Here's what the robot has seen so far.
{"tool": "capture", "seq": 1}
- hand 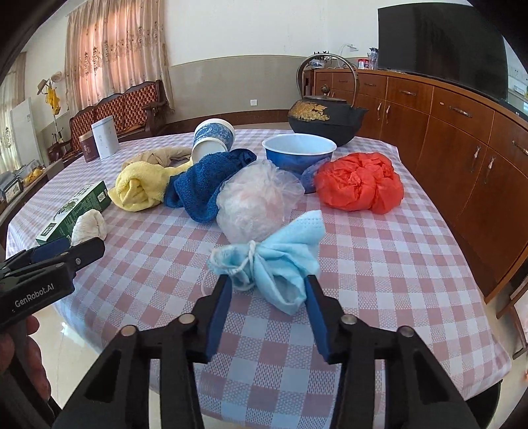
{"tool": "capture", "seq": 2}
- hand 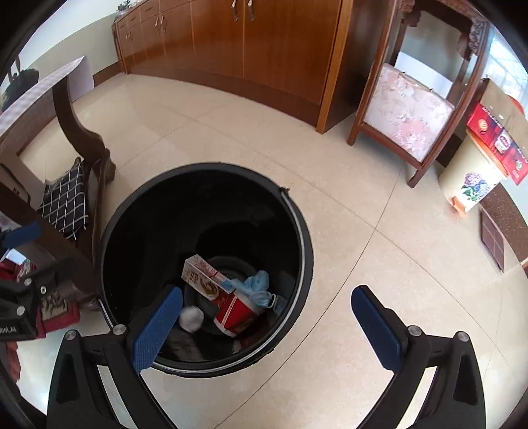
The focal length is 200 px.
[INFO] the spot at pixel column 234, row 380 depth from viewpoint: 0.313 m
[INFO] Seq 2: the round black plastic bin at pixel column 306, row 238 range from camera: 0.196 m
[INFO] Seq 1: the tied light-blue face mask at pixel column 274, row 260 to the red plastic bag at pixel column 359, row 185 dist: 0.117 m
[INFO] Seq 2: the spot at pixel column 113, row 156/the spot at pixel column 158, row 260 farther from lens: the spot at pixel column 113, row 156
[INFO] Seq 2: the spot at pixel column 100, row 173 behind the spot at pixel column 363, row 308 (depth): 0.355 m
